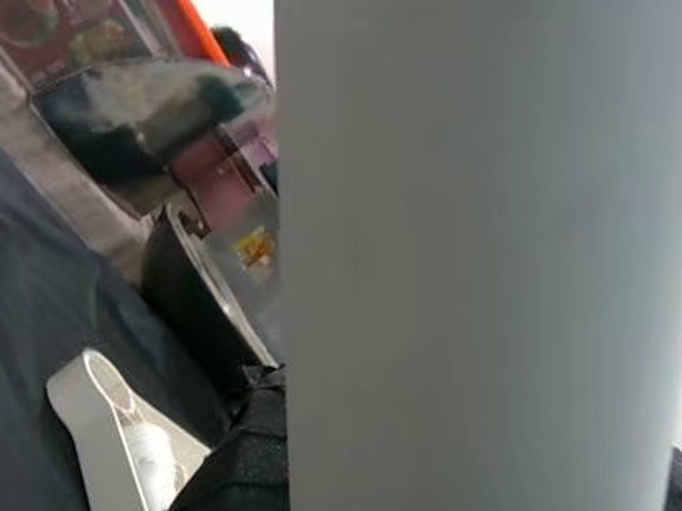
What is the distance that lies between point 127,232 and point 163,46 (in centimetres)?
27.2

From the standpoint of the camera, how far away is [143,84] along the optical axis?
38.88 inches

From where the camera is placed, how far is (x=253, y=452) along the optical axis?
0.238ft

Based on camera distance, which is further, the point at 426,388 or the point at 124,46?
the point at 124,46

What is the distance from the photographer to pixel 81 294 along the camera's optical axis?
0.63 meters

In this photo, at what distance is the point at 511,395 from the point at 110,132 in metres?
1.01

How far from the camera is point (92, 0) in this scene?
3.015 ft

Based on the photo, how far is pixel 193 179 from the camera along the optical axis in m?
1.11

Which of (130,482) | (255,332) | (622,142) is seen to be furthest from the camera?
(255,332)

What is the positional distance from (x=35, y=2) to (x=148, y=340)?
488mm

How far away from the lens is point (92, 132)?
38.06 inches

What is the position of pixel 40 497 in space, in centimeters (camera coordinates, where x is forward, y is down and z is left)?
(37.5, 13.8, 17.1)

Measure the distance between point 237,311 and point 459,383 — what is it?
2.624 ft

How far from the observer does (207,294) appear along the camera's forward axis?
0.82m

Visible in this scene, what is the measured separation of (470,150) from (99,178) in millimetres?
1032

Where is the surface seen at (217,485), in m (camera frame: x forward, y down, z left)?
(0.069, 0.024, 0.013)

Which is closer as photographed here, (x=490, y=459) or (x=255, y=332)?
(x=490, y=459)

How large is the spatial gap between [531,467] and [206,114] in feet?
3.52

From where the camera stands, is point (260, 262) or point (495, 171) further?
point (260, 262)

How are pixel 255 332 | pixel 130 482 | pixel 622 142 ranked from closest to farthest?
pixel 622 142
pixel 130 482
pixel 255 332

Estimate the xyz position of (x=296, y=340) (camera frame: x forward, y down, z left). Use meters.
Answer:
(0.059, 0.008, 0.004)

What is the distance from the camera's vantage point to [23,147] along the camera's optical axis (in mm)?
920

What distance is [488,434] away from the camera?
51 millimetres
